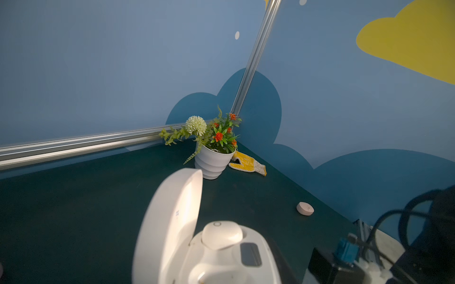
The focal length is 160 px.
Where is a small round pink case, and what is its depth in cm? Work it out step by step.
Location: (305, 208)
Edges: (297, 205), (312, 213)
Size in pixels = sqrt((312 - 297)^2 + (213 - 205)^2) = 17 px
True size: about 5.8 cm
Distance = focal length * true size / size in pixels = 160 * 5.8 / 17 = 54.6 cm
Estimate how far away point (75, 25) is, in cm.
29.9
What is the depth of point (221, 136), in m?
0.473
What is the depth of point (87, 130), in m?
0.402
